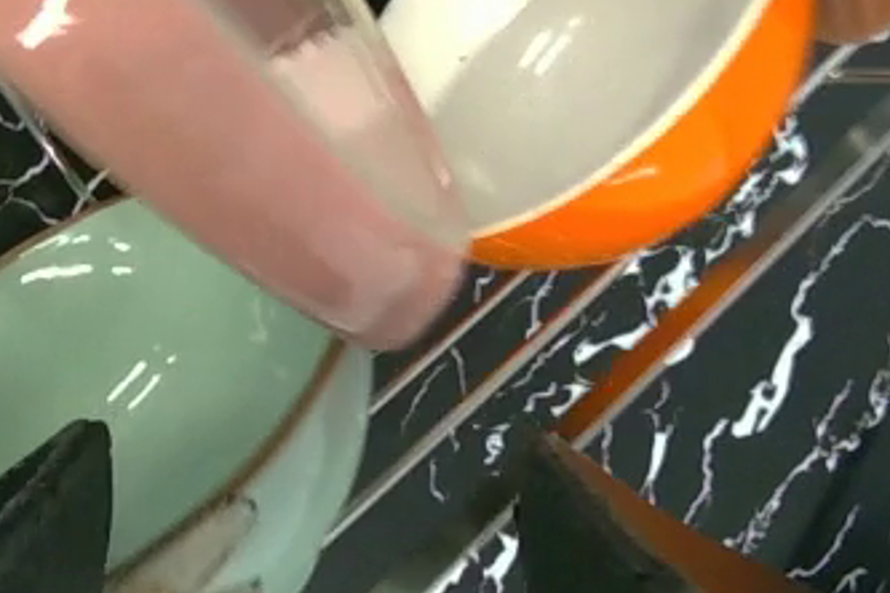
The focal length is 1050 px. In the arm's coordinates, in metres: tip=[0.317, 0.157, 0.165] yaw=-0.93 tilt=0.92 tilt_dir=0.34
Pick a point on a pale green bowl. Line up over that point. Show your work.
Pale green bowl: pixel (113, 321)
Where the gripper would land: (296, 449)
Error right in the image: about -0.011 m
Error up in the image: about 0.019 m
Image right, in the arm's axes = (cos(yaw), sin(yaw)) = (cos(-0.93), sin(-0.93)) = (0.598, -0.802)
Image up, in the arm's axes = (-sin(yaw), cos(yaw)) = (0.802, 0.598)
Move = error right * image right + error up * image up = -0.011 * (0.598, -0.802) + 0.019 * (0.802, 0.598) = (0.009, 0.020) m
Target = tip + move = (0.317, 0.157) + (0.009, 0.020) = (0.326, 0.177) m
Distance to move = sqrt(0.009^2 + 0.020^2) = 0.022 m
Lined up before moving (within 0.02 m)? 0.022 >= 0.02, so no
